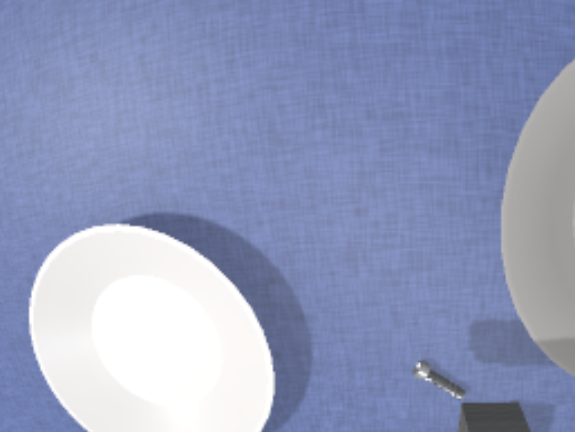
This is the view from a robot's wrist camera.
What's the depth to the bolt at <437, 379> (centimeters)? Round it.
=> 21 centimetres
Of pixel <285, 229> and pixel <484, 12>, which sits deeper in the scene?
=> pixel <285, 229>
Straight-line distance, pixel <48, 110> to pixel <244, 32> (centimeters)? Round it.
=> 11 centimetres
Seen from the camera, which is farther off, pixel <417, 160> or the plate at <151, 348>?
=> the plate at <151, 348>
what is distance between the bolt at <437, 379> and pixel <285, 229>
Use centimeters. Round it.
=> 11 centimetres
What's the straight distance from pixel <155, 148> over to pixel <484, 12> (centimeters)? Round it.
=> 16 centimetres
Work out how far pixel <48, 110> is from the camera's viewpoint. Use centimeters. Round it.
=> 23 centimetres
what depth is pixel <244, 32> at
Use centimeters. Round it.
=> 20 centimetres
